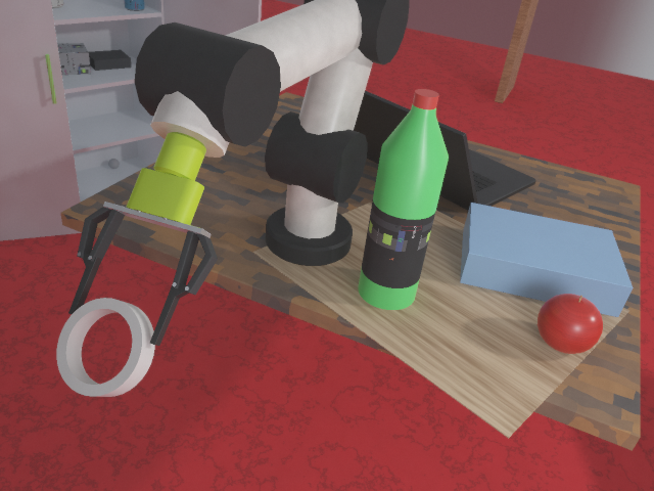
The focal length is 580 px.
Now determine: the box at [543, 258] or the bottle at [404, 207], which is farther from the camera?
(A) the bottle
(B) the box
B
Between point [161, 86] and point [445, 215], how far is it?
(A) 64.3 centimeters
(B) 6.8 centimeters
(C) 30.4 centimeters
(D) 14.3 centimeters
A
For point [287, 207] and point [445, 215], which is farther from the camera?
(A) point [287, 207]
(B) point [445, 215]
B
